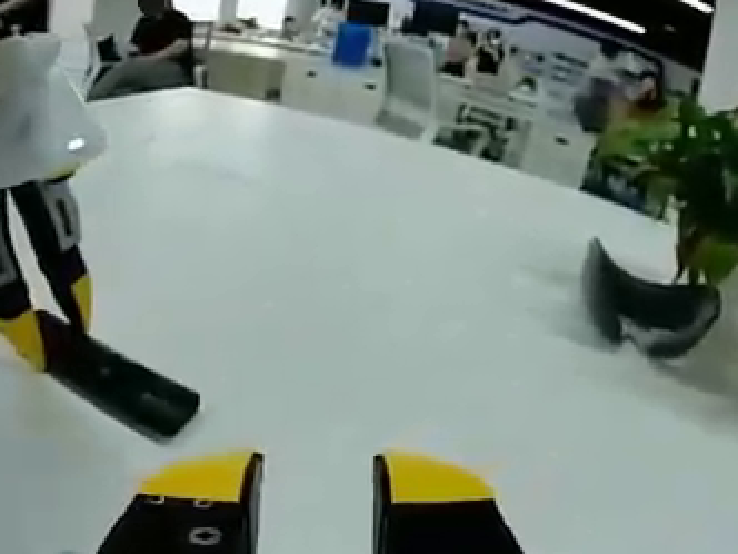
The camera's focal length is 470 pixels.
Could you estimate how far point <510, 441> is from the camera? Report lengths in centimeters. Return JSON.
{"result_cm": 31.0}
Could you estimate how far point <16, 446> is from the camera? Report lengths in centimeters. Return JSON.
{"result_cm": 20.2}
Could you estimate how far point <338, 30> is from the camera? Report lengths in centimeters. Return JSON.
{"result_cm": 320.3}
